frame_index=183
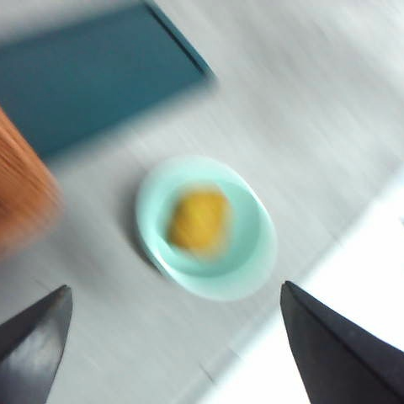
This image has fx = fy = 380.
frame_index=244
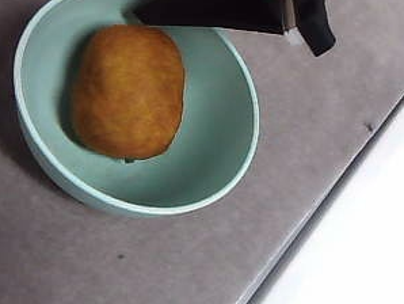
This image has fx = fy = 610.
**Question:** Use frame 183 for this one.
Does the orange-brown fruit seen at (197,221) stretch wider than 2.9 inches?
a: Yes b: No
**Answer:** b

